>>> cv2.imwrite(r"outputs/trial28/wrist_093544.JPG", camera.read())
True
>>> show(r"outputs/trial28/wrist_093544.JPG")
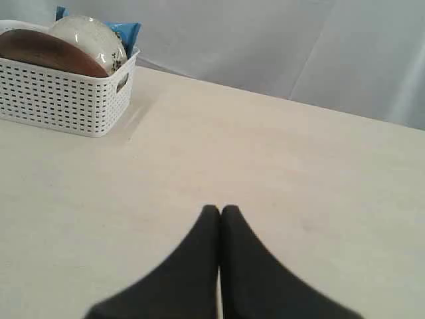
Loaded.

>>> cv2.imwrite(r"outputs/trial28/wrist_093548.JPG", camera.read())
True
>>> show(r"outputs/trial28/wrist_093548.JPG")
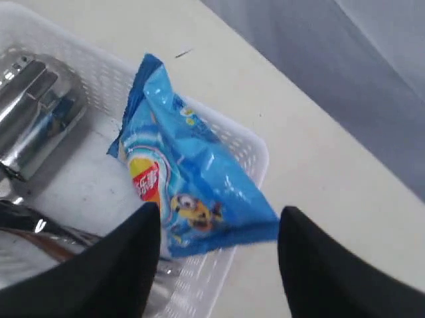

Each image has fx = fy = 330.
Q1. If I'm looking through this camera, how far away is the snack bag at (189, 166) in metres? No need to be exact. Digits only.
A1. 0.20

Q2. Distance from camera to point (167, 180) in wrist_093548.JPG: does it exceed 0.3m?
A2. No.

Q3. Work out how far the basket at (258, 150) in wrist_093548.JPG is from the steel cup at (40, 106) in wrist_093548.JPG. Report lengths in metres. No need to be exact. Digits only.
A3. 0.16

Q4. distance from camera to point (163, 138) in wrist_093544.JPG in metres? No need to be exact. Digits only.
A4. 0.47

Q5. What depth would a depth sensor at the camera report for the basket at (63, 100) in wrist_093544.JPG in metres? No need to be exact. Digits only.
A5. 0.41

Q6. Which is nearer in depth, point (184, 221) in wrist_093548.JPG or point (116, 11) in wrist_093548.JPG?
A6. point (184, 221) in wrist_093548.JPG

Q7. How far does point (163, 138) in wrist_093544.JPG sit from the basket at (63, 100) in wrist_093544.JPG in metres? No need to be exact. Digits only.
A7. 0.14

